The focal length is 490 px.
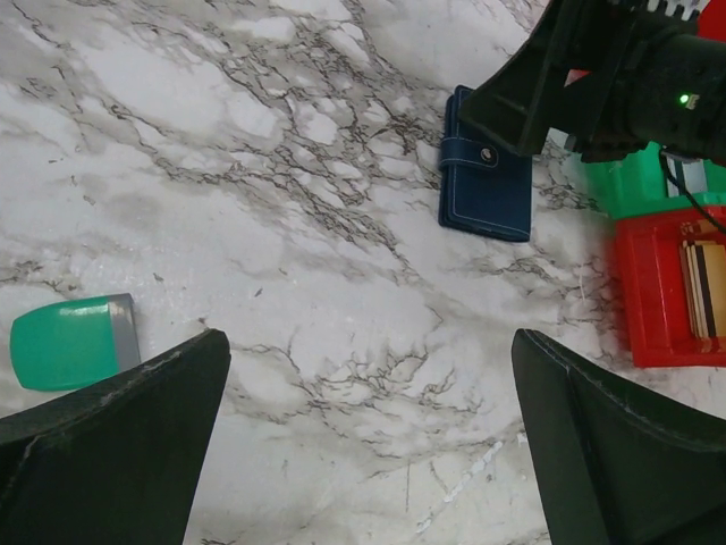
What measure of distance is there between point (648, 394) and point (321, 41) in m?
0.321

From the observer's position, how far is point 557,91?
0.269m

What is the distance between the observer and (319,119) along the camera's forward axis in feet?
1.087

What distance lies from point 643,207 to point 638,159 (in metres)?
0.045

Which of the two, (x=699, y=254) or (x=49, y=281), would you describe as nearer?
(x=49, y=281)

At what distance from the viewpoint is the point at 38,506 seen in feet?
0.232

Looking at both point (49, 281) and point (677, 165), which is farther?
point (677, 165)

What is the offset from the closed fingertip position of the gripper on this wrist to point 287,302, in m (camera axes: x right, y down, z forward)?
(-0.049, -0.002, 0.156)

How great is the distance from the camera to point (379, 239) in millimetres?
334

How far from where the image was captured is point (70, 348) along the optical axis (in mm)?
240

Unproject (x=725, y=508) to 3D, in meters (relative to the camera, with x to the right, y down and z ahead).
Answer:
(0.042, 0.028, 0.054)

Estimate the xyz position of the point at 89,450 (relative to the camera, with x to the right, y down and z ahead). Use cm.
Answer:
(-4.4, 2.9, 8.2)

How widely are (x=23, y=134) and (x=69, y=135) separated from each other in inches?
0.81

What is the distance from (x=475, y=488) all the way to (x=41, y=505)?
313 mm

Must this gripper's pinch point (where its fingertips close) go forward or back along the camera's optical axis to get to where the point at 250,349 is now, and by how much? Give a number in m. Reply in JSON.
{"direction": "forward", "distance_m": 0.143}

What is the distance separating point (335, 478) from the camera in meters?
0.299

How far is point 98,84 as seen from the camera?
284mm

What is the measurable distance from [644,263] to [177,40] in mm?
368

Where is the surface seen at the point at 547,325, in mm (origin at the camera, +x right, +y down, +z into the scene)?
(146, 42, 378)

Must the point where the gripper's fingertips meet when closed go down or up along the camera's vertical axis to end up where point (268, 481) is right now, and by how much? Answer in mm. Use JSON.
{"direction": "down", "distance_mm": 100}

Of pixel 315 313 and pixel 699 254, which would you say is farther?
pixel 699 254

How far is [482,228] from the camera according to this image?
348 mm

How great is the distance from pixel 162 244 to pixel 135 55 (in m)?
0.113

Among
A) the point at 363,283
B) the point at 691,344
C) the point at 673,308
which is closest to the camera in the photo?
the point at 363,283

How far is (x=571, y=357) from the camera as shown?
0.113 m

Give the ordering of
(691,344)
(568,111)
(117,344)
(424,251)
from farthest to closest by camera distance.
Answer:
(691,344) → (424,251) → (568,111) → (117,344)

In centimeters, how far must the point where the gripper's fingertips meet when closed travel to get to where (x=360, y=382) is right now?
17.3
